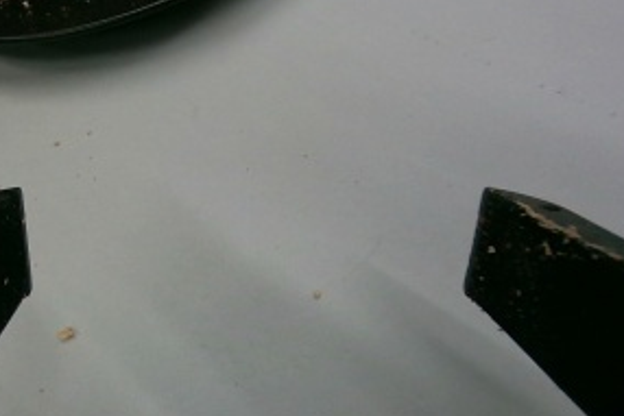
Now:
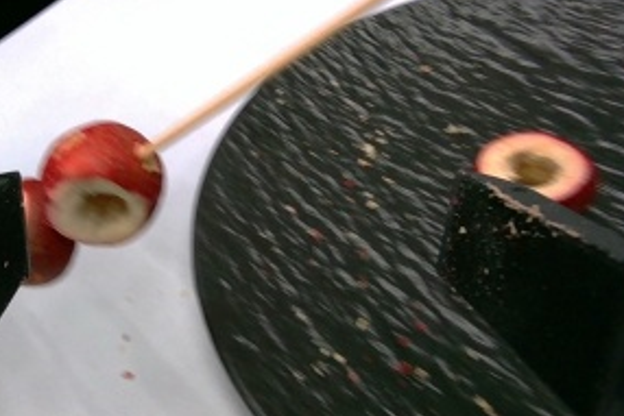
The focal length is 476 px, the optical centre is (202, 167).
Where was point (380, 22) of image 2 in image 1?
out of view
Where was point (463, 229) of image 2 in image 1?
on the gripper
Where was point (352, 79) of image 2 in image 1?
out of view
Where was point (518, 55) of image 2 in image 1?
out of view
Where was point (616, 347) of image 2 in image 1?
on the gripper
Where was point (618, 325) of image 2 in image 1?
on the gripper
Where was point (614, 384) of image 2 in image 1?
on the gripper
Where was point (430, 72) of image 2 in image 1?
out of view
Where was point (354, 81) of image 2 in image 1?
out of view
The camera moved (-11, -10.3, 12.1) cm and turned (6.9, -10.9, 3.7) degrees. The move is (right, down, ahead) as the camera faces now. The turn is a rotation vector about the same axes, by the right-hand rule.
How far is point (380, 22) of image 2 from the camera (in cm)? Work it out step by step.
Same point in image 1: out of view, so can't triangulate
Depth ~ 21.1 cm
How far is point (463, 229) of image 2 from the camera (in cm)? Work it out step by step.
Same point in image 1: it moves with the camera, so can't triangulate
Depth ~ 8.9 cm
